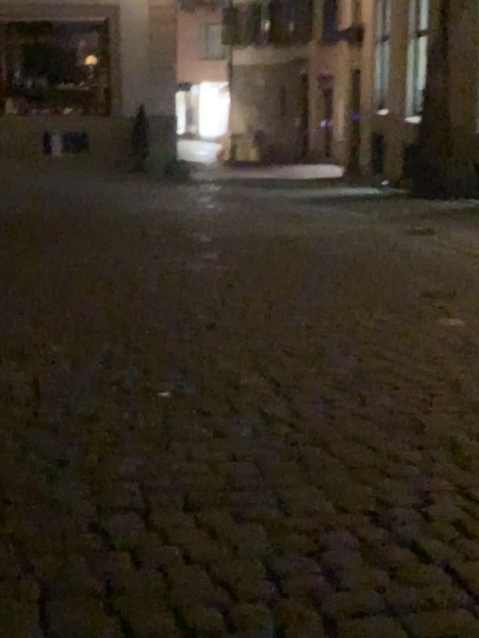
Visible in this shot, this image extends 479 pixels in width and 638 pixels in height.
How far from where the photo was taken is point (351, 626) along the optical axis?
2834 millimetres

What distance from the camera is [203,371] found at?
5011 millimetres

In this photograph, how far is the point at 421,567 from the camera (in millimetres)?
3171

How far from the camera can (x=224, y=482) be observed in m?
3.79

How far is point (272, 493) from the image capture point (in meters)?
3.70

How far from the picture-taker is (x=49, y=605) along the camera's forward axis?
290cm

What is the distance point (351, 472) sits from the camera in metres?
3.91
